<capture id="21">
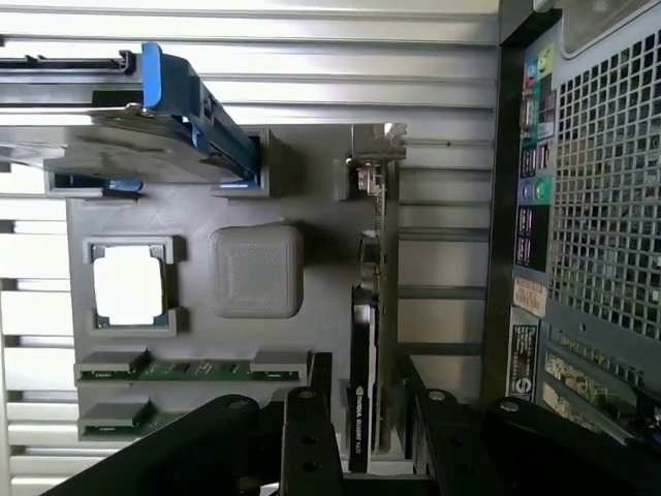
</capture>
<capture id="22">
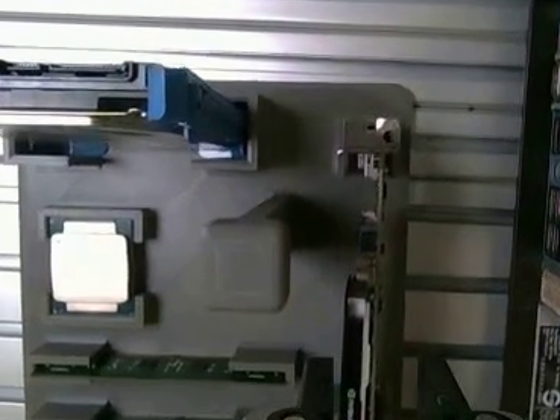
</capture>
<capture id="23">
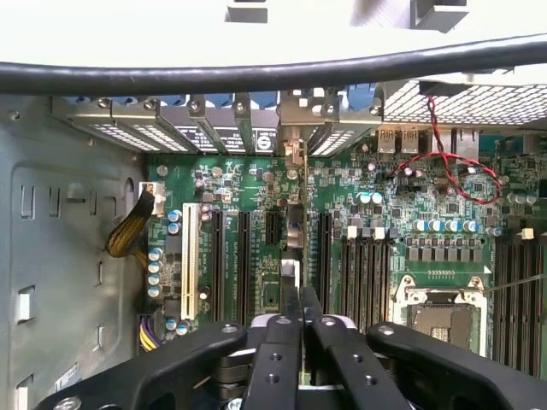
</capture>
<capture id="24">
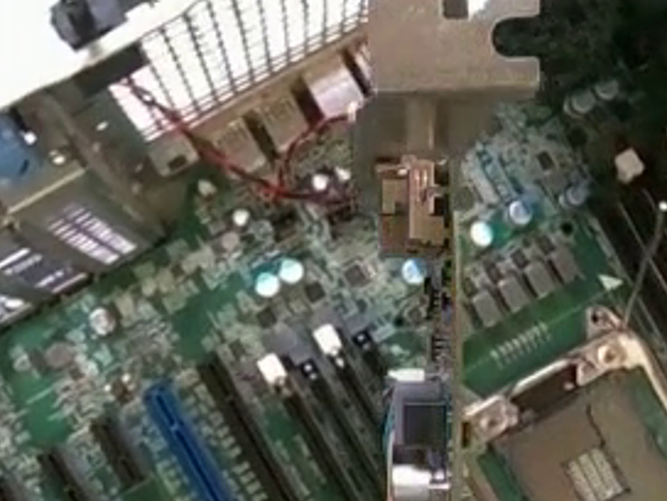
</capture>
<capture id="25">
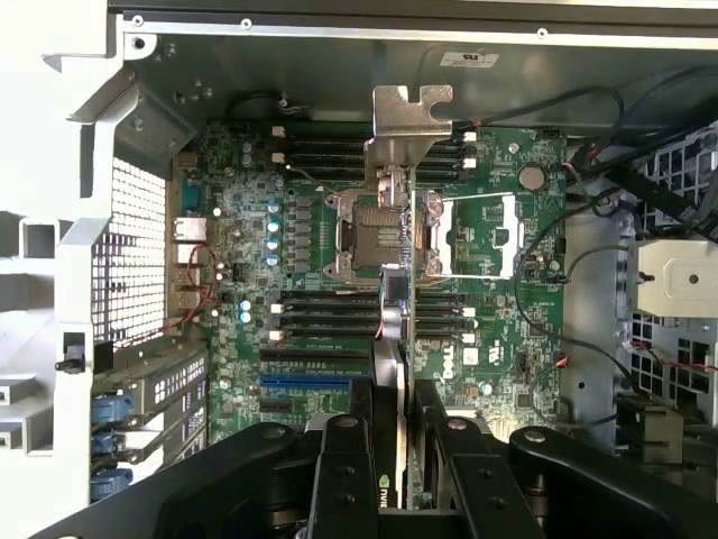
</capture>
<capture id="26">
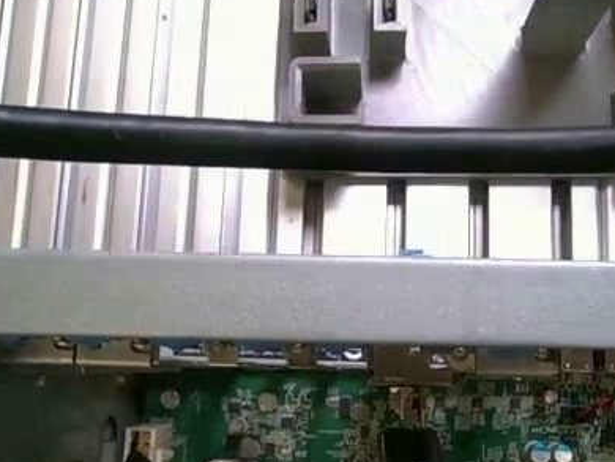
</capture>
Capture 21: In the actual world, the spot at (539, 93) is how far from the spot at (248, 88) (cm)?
17.6 cm
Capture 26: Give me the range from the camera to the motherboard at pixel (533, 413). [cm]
24.8 cm
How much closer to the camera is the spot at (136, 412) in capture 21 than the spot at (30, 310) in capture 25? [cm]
10.5 cm
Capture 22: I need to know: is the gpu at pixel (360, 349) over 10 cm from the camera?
yep
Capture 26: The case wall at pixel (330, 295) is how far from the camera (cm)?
11.5 cm
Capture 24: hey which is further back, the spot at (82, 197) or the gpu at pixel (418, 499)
the spot at (82, 197)
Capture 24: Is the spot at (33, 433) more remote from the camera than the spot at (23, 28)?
yep
